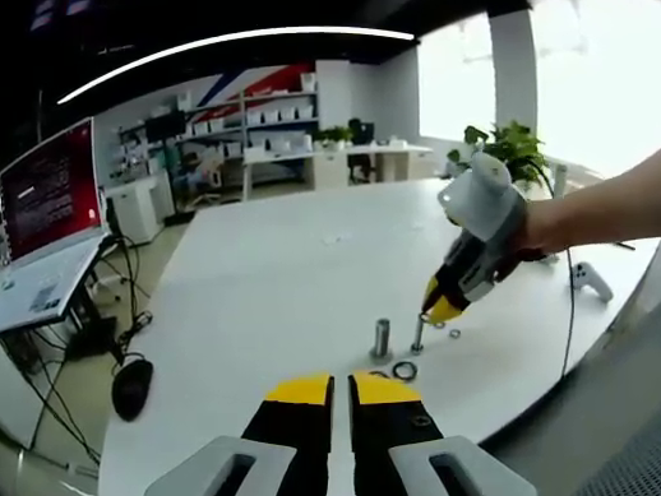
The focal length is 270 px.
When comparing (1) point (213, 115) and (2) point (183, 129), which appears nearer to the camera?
(2) point (183, 129)

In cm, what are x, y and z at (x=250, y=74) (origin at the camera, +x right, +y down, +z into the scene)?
(-175.8, -379.8, 484.3)

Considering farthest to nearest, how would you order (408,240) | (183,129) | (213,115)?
1. (213,115)
2. (183,129)
3. (408,240)

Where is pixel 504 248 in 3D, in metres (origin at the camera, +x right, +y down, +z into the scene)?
(0.179, -0.001, 0.237)

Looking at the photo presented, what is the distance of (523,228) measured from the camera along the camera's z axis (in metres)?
0.226

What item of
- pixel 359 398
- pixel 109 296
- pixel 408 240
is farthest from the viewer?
pixel 109 296

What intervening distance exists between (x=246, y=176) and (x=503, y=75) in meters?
3.317

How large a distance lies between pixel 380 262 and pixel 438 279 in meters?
0.286

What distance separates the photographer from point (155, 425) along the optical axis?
0.243 metres

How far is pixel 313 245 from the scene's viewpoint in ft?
2.335

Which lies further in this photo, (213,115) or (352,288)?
(213,115)

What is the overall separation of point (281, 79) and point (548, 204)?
243.48 inches

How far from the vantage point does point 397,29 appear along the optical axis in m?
3.609

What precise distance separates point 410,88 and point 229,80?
3.799 meters

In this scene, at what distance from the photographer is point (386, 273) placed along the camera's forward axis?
558 mm

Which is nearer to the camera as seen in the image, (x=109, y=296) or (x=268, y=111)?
(x=109, y=296)

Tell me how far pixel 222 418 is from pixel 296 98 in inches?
236.93

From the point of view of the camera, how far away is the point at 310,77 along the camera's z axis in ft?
16.375

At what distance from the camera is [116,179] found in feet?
13.908

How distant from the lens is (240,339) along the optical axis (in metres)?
0.404

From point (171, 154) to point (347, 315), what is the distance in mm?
4267

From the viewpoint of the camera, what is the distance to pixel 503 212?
21.2 centimetres

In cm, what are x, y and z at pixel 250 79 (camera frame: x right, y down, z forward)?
(-175.7, -368.7, 489.8)
